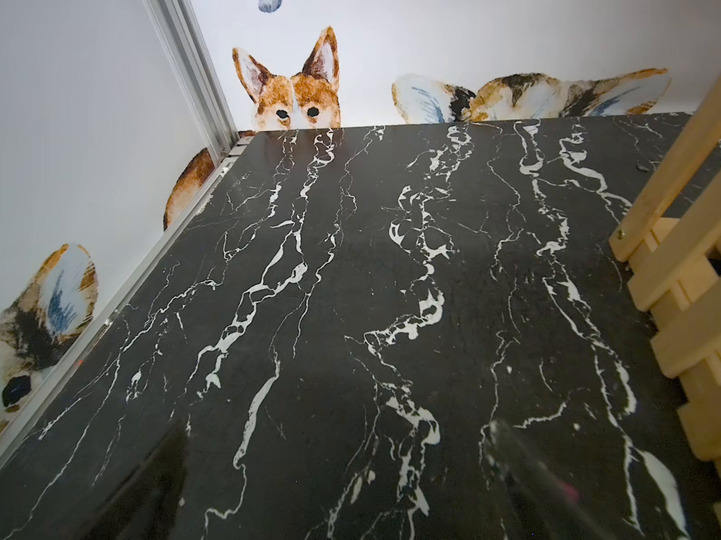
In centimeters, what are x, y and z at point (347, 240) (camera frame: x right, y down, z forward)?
(-1.3, -2.5, 26.1)

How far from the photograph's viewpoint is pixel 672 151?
182mm

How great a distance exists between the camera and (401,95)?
0.384 metres

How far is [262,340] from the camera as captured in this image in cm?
20.4

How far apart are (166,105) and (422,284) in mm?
363

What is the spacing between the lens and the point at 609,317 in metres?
0.195

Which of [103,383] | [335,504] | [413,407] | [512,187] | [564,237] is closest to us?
[335,504]

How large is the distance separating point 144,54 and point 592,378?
1.563ft

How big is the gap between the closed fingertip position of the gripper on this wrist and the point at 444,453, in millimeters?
85

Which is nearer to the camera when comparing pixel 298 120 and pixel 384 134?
pixel 384 134

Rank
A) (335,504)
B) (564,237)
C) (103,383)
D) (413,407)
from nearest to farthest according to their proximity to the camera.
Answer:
(335,504) → (413,407) → (103,383) → (564,237)

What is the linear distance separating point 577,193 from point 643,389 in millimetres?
161

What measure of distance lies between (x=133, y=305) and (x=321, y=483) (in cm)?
19.9

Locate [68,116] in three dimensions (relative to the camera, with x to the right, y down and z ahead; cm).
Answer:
(-25.9, -12.8, 24.5)

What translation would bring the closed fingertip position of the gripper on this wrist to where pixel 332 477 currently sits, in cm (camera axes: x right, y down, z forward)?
(-0.7, 4.8, 5.6)

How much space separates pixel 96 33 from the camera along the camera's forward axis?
0.262 meters

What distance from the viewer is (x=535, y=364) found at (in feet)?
0.592

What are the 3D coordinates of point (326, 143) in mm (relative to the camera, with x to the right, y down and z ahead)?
(-44, -150, 374)

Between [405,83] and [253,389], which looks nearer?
[253,389]

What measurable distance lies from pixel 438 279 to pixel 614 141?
0.244 metres

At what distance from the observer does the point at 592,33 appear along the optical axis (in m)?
0.319

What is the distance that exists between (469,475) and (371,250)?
6.02 inches

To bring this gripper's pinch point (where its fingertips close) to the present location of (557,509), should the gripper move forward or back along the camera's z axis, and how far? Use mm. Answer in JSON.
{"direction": "back", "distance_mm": 25}

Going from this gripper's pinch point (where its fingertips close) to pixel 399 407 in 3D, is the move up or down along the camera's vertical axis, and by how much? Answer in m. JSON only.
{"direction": "down", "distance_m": 0.023}

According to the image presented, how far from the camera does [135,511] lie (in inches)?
2.64

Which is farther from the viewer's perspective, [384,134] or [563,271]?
[384,134]

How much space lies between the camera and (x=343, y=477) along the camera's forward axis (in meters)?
0.152
